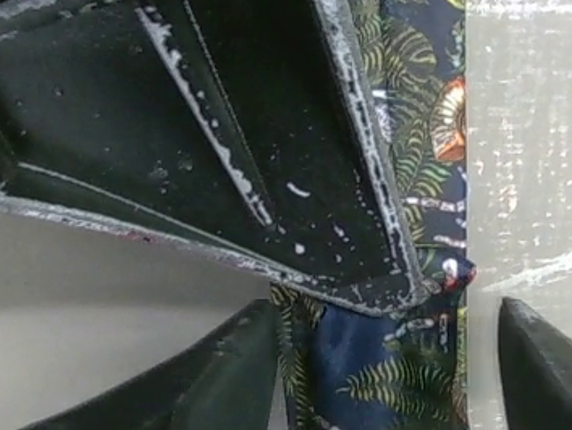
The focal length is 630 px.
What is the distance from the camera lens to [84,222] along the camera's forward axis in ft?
0.347

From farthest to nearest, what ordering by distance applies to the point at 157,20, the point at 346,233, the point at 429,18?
the point at 429,18 > the point at 346,233 > the point at 157,20

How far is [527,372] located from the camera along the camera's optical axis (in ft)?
0.356

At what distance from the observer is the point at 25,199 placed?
10.2cm

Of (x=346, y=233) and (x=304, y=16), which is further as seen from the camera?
(x=346, y=233)

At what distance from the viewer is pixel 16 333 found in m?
0.175

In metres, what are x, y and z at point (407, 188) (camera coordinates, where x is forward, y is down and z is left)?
(0.155, -0.007, -0.030)

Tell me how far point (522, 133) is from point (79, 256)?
0.119 m

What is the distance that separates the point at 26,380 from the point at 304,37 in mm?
127

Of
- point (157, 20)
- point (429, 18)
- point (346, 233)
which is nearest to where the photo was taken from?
point (157, 20)

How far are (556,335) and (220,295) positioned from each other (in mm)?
88

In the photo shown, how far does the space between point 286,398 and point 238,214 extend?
0.058 metres

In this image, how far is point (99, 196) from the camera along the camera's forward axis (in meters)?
0.109

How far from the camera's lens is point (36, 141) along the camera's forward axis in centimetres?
10.6

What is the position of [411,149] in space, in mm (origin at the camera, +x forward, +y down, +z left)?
(155, -16, -31)

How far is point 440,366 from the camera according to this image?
13.4 cm

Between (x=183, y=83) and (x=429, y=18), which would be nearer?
(x=183, y=83)

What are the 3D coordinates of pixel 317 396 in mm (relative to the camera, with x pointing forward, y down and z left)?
(139, 40, -7)

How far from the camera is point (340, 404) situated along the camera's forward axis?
13.5 centimetres

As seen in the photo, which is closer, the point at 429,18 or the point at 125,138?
the point at 125,138

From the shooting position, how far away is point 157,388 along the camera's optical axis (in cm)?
9.5
